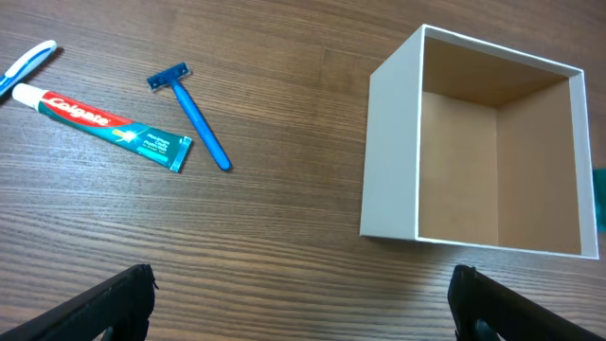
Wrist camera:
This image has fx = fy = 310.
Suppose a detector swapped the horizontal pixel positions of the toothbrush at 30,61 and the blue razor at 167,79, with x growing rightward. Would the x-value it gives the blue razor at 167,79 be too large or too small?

too small

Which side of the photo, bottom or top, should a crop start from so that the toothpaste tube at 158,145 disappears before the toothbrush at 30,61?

bottom

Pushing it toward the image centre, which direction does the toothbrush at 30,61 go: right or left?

right

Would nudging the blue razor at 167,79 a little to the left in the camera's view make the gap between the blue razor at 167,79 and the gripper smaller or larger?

larger

